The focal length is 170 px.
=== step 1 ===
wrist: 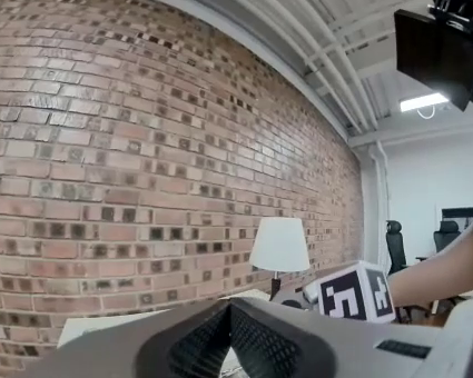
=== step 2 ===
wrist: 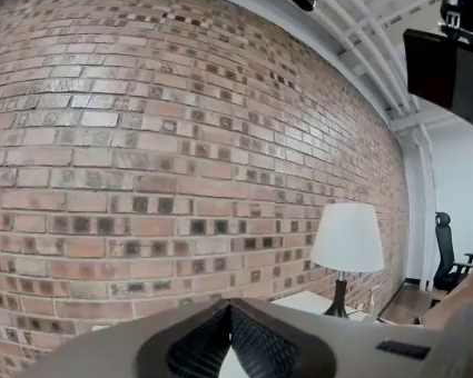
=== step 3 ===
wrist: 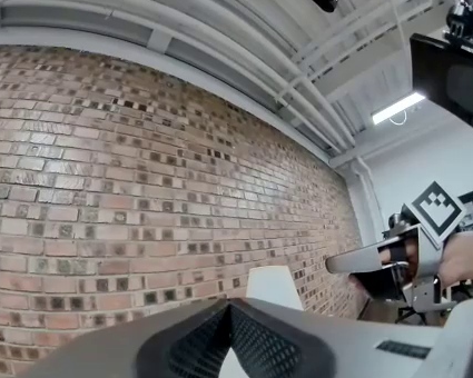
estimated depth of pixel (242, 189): 99.4 cm
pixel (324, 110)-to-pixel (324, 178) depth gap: 29.2 cm
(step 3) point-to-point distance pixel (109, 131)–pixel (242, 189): 74.9 cm
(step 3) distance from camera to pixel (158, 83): 90.5 cm
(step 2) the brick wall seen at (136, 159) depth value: 41.7 cm
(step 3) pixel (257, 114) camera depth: 150.1 cm
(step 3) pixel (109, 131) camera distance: 61.0 cm
